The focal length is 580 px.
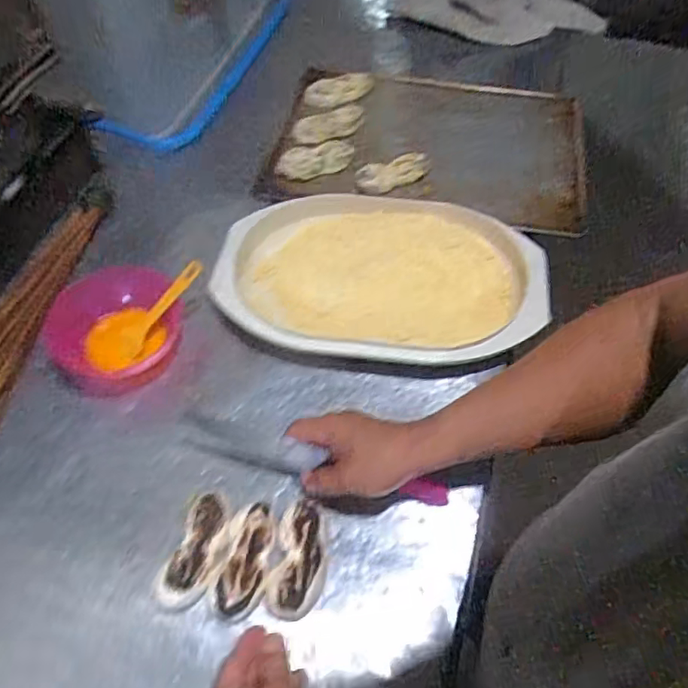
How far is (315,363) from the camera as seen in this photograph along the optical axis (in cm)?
66.1

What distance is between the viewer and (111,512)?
582mm

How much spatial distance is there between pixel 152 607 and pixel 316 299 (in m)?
0.36

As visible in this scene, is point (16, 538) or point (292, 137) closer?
point (16, 538)

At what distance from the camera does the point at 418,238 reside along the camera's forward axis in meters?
0.73

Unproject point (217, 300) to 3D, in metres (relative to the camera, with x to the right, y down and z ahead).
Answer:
(-0.151, -0.052, 0.705)

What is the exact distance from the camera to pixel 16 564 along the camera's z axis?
0.58 m

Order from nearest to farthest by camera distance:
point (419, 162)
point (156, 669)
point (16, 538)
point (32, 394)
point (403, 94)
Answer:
point (156, 669) < point (16, 538) < point (32, 394) < point (419, 162) < point (403, 94)

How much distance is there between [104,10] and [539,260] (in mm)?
718

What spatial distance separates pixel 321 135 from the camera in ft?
2.79

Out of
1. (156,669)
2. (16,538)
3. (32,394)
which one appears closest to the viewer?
(156,669)

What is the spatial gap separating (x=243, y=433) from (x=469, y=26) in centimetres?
77.3

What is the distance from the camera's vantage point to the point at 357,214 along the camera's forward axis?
0.76 metres

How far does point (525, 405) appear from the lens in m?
0.49

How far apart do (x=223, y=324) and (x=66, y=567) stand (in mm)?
293

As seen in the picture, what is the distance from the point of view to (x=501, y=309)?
2.223 ft

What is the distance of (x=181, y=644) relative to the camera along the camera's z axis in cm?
50.9

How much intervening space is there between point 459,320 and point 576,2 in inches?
30.53

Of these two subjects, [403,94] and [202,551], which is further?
[403,94]

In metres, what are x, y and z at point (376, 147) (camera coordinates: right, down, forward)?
(0.048, -0.287, 0.849)

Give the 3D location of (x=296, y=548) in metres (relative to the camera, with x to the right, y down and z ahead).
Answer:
(-0.042, 0.183, 0.523)

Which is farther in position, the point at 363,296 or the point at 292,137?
the point at 292,137
